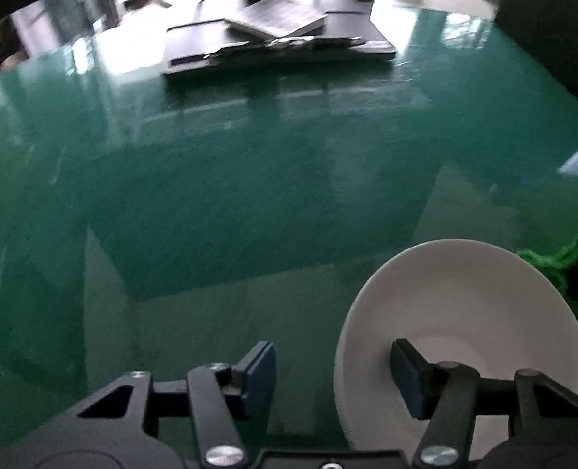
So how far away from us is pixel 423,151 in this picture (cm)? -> ~24.4 centimetres.
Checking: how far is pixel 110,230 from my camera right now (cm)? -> ~20.0 centimetres.
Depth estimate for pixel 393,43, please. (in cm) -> ~31.6 centimetres.
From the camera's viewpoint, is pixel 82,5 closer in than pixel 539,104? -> No.
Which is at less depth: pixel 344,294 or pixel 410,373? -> Pixel 410,373.
